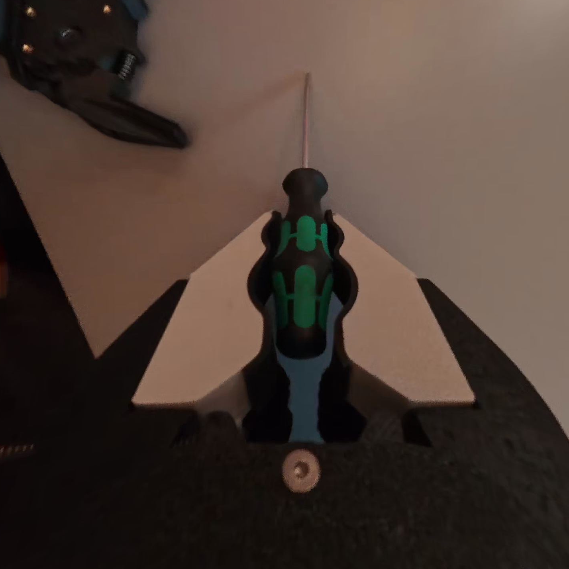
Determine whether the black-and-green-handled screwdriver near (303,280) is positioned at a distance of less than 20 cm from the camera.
Yes
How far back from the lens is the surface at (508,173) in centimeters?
14.4 cm
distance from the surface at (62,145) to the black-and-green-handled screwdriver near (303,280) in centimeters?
16.1 cm
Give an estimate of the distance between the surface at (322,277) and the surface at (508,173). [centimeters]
12.0 cm
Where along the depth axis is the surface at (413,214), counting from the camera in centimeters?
14.9 cm
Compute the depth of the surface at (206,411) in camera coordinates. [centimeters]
6.8 cm
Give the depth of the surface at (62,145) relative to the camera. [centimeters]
17.1 cm
